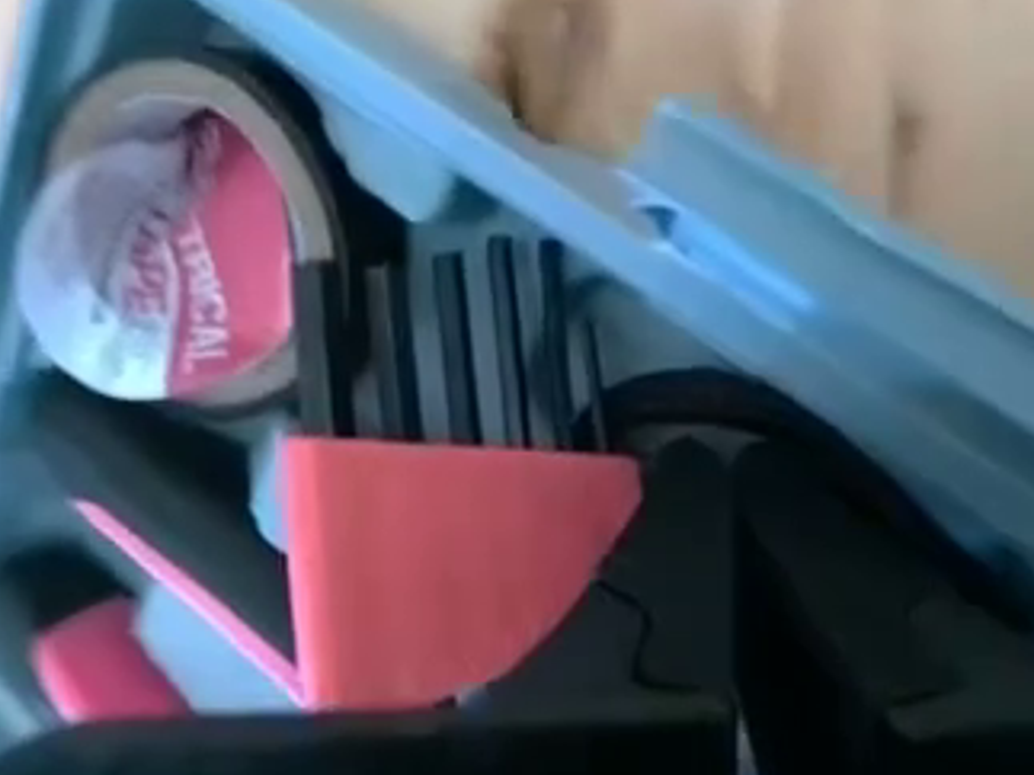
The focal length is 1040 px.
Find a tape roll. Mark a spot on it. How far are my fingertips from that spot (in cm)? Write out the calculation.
Where the fingertips would meet: pixel (738, 515), depth ≈ 10.9 cm
Tape roll: pixel (196, 180), depth ≈ 11.7 cm
Forward = object depth − fingertip depth = 11.7 − 10.9 = 0.8 cm
Right of the fingertips ≈ -6.0 cm
Down from the fingertips ≈ -3.6 cm
Total distance = √(forward² + right² + down²) = √(0.8² + (-6.0)² + (-3.6)²) = 7.0 cm
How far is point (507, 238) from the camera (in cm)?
10.9
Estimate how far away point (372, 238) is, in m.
0.11
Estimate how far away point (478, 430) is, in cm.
10.9
